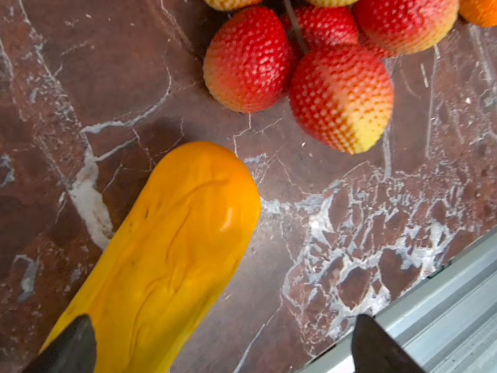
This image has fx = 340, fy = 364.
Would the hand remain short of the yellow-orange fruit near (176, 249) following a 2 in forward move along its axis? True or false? false
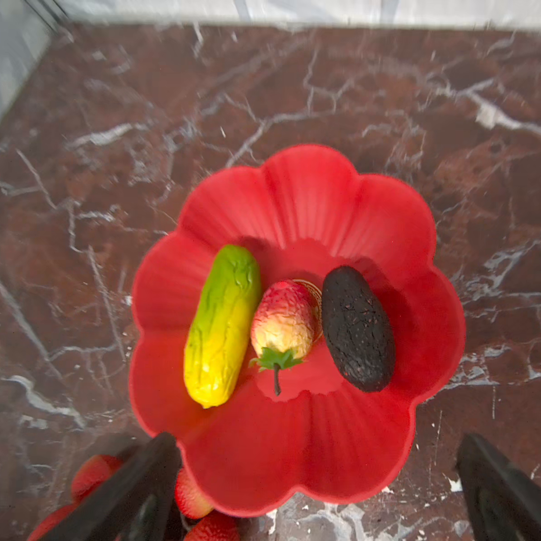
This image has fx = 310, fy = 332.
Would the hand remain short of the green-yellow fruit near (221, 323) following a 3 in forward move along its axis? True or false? true
